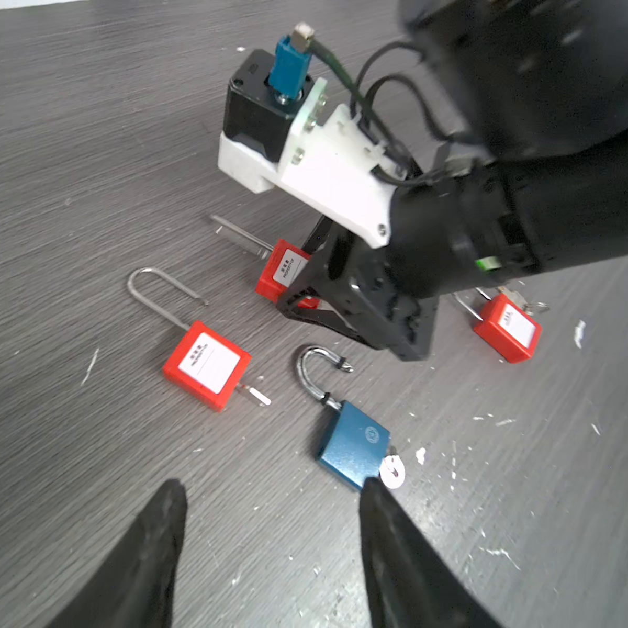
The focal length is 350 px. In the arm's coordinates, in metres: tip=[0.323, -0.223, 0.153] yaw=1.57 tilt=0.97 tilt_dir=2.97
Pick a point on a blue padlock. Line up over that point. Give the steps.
Blue padlock: at (355, 441)
Where the gripper would land: (211, 500)
Error right in the picture ≈ 0.093 m
Error up in the picture ≈ 0.032 m
Picture right, in the arm's axes = (cos(yaw), sin(yaw)) = (cos(1.57), sin(1.57)) = (0.001, 1.000)
Picture up, in the arm's axes = (-sin(yaw), cos(yaw)) = (-1.000, 0.001)
Move = error right · picture right + error up · picture up = 0.093 · (0.001, 1.000) + 0.032 · (-1.000, 0.001) = (-0.032, 0.093) m
New position = tip + move = (0.323, -0.223) + (-0.032, 0.093) = (0.291, -0.130) m
Length of the move = √((-0.032)² + 0.093²) = 0.098 m
Lined up before moving (within 0.02 m)? 0.098 ≥ 0.02, so no
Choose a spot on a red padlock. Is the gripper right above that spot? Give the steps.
Red padlock: at (512, 332)
Where the gripper would land: (211, 500)
Error right in the picture ≈ 0.252 m
Error up in the picture ≈ 0.119 m
Picture right, in the arm's axes = (cos(yaw), sin(yaw)) = (cos(1.57), sin(1.57)) = (0.001, 1.000)
Picture up, in the arm's axes = (-sin(yaw), cos(yaw)) = (-1.000, 0.001)
Move = error right · picture right + error up · picture up = 0.252 · (0.001, 1.000) + 0.119 · (-1.000, 0.001) = (-0.119, 0.252) m
New position = tip + move = (0.323, -0.223) + (-0.119, 0.252) = (0.204, 0.029) m
Length of the move = √((-0.119)² + 0.252²) = 0.279 m
Lined up (within 0.02 m)? 0.279 ≥ 0.02, so no
